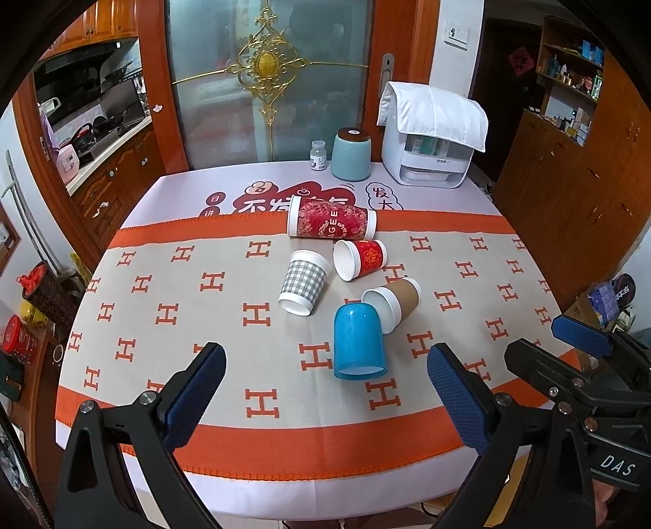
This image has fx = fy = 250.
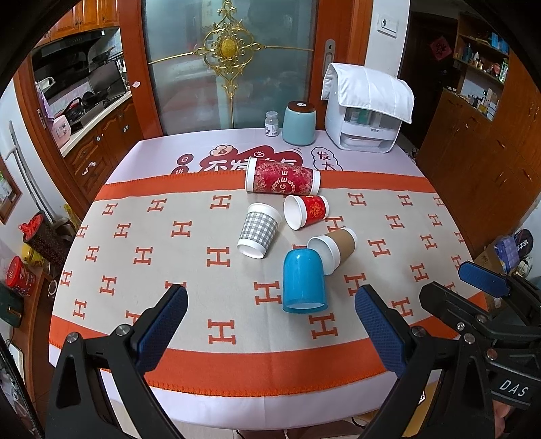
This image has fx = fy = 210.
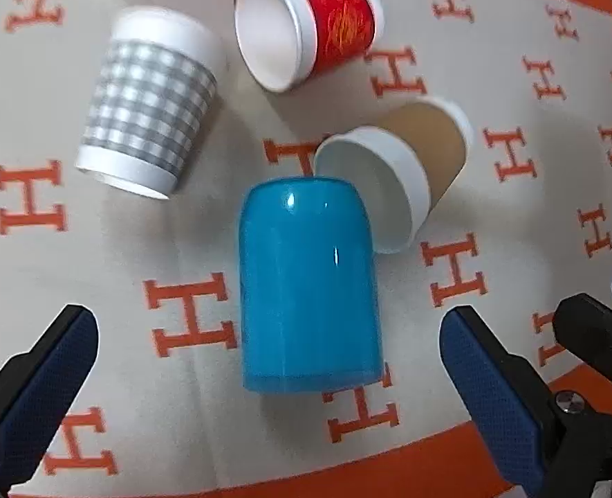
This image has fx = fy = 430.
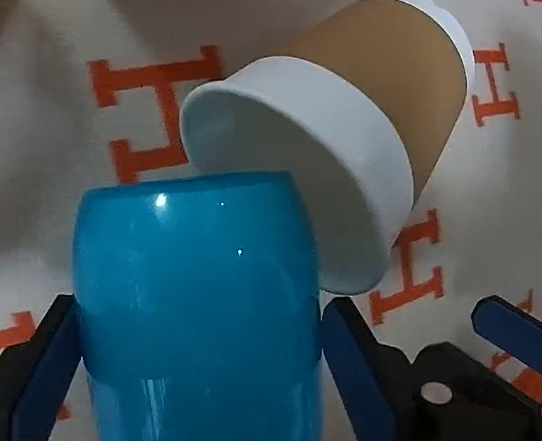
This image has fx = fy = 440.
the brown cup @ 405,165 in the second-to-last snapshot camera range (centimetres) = 19.9
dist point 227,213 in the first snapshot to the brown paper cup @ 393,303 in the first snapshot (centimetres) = 44.2
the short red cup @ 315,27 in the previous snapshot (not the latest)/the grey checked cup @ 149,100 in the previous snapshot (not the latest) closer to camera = grey checked cup
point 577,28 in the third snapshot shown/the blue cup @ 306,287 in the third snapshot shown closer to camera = blue cup @ 306,287 in the third snapshot shown
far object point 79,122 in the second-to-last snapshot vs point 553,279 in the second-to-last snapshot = point 553,279 in the second-to-last snapshot
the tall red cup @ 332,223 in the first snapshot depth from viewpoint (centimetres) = 46.3
